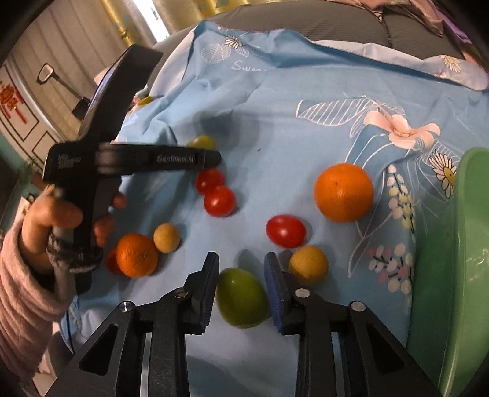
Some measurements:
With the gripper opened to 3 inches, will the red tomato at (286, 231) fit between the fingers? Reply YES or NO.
YES
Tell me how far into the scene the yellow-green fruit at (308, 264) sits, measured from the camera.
I'd say 4.2 inches.
